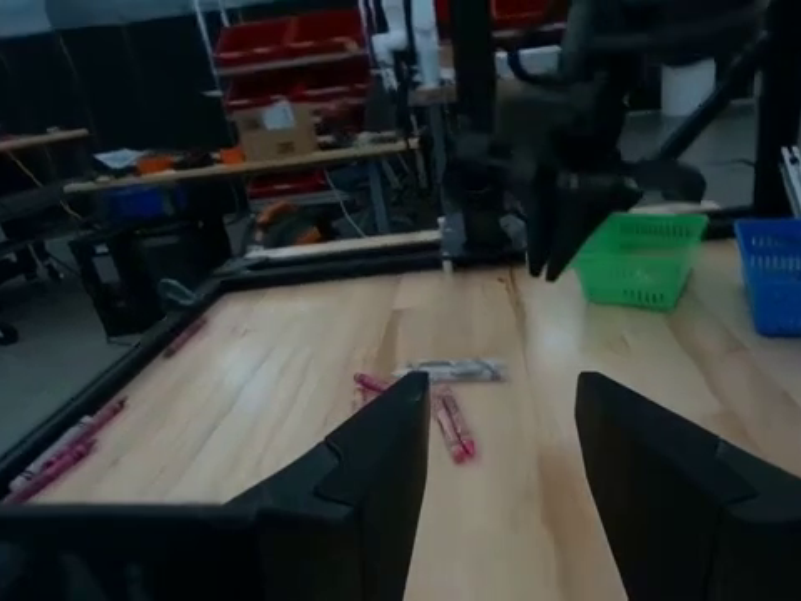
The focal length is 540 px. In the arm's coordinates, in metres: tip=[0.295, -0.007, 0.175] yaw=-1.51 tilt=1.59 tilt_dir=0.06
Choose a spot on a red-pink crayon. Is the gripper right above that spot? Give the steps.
Red-pink crayon: pixel (77, 453)
Going straight down, the gripper lands: below the picture
Error right in the picture ≈ -0.332 m
Error up in the picture ≈ 0.258 m
Picture right, in the arm's axes = (cos(yaw), sin(yaw)) = (cos(-1.51), sin(-1.51)) = (0.061, -0.998)
Picture up, in the arm's axes = (-sin(yaw), cos(yaw)) = (0.998, 0.061)
Move = error right * picture right + error up * picture up = -0.332 * (0.061, -0.998) + 0.258 * (0.998, 0.061) = (0.237, 0.347) m
Target = tip + move = (0.295, -0.007) + (0.237, 0.347) = (0.532, 0.340) m
Distance to move = sqrt(0.237^2 + 0.347^2) = 0.420 m
Lined up (within 0.02 m)? 0.420 >= 0.02, so no
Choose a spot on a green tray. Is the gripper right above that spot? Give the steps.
Green tray: pixel (633, 259)
Going straight down, the gripper lands: below the picture
Error right in the picture ≈ 0.142 m
Error up in the picture ≈ 0.407 m
Picture right, in the arm's axes = (cos(yaw), sin(yaw)) = (cos(-1.51), sin(-1.51)) = (0.061, -0.998)
Picture up, in the arm's axes = (-sin(yaw), cos(yaw)) = (0.998, 0.061)
Move = error right * picture right + error up * picture up = 0.142 * (0.061, -0.998) + 0.407 * (0.998, 0.061) = (0.415, -0.117) m
Target = tip + move = (0.295, -0.007) + (0.415, -0.117) = (0.710, -0.124) m
Distance to move = sqrt(0.415^2 + (-0.117)^2) = 0.431 m
Lined up (within 0.02 m)? 0.431 >= 0.02, so no
